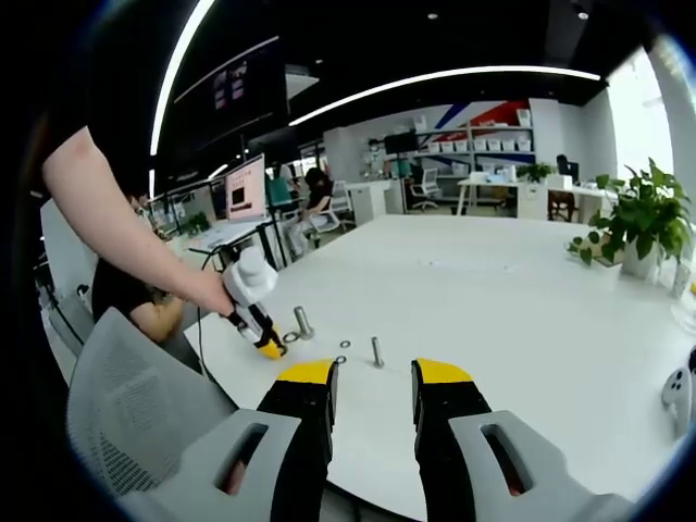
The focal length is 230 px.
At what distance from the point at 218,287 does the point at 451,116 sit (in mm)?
5768

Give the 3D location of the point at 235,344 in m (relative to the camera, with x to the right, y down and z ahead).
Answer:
(-0.292, 0.189, 0.425)

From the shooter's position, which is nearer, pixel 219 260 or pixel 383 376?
pixel 383 376

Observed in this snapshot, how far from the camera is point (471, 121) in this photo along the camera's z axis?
4.185 metres

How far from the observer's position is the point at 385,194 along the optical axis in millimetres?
3941

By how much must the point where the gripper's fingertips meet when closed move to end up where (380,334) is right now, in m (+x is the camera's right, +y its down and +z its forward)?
(0.013, 0.085, 0.285)

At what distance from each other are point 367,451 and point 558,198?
3813 millimetres

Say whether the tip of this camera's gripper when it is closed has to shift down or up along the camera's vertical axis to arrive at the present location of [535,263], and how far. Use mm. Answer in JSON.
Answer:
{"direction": "up", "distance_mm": 42}

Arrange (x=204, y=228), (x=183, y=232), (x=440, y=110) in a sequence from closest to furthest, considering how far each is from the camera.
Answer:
(x=204, y=228) → (x=183, y=232) → (x=440, y=110)

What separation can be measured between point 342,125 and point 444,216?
222.37 inches

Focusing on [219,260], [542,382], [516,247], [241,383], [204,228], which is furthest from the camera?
[204,228]

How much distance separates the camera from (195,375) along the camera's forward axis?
28.5cm

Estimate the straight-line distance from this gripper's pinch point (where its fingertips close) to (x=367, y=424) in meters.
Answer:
0.196

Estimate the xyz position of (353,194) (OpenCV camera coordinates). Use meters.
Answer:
(-0.212, -1.072, 3.678)

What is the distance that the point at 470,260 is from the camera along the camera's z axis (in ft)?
2.090

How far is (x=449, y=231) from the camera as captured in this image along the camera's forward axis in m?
0.927

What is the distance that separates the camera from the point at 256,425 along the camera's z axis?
5.2 cm

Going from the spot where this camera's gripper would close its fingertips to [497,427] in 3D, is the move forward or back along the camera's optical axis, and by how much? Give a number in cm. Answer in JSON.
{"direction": "back", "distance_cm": 8.0}

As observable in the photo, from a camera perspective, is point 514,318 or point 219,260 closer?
point 514,318

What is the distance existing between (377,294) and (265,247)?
0.672m

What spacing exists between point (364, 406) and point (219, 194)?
5.817 m

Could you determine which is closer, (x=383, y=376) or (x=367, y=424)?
(x=367, y=424)

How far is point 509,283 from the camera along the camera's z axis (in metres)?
0.485

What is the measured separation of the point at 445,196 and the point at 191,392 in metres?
5.436

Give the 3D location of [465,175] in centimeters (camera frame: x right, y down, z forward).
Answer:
(224.1, -189.0, 461.2)

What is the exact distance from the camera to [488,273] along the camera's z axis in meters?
0.547

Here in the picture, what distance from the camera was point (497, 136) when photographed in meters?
3.911
